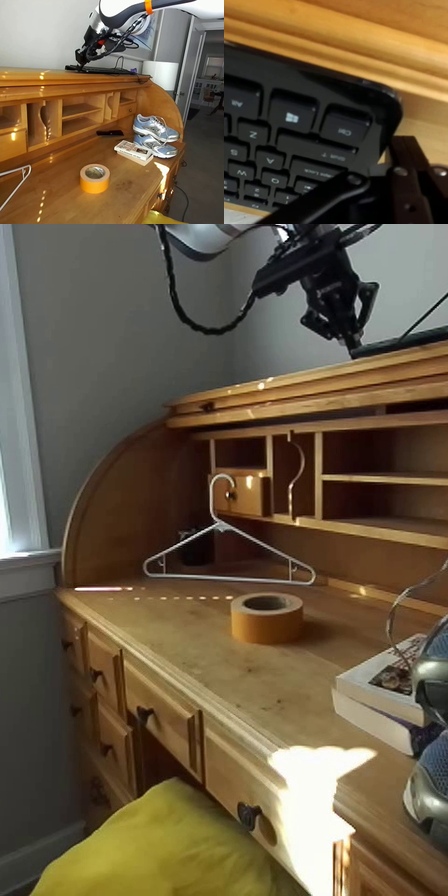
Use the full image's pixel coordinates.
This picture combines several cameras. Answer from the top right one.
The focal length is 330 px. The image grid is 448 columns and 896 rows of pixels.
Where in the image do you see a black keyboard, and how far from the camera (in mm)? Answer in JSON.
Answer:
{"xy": [237, 130], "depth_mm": 170}

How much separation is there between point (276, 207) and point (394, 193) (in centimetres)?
13.3

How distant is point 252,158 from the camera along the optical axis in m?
0.186

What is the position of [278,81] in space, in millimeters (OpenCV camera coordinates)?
(-24, -13, 143)

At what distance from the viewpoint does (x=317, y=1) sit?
171mm

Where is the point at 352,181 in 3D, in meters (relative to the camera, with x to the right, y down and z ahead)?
(0.006, 0.025, 0.117)

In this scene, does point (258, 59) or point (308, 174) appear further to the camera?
point (308, 174)

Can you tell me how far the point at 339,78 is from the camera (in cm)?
13.9

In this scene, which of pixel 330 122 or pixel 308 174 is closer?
pixel 330 122

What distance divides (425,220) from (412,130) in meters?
0.087

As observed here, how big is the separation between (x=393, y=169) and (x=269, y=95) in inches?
2.52

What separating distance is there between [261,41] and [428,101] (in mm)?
80

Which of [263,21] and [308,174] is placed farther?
[308,174]

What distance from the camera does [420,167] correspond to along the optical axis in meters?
0.134

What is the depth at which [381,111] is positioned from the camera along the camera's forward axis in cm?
14.6

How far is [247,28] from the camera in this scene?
14.3 centimetres

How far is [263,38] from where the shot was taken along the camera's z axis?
0.473 ft

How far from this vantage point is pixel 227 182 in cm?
20.3
